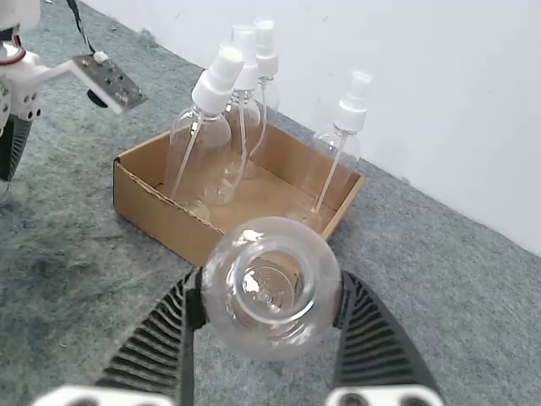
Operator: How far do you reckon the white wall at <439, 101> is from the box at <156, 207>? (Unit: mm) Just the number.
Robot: 336
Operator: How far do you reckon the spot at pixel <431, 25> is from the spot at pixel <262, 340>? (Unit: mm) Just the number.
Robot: 406
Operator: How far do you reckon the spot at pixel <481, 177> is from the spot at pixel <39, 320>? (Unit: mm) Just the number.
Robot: 458
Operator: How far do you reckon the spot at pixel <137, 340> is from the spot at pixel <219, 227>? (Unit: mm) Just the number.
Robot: 254
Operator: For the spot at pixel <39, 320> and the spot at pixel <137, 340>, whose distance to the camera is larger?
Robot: spot at pixel <39, 320>
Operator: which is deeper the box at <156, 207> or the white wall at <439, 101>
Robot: white wall
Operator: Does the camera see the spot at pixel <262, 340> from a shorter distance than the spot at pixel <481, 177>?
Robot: yep
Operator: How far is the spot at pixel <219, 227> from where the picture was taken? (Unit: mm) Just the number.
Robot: 344
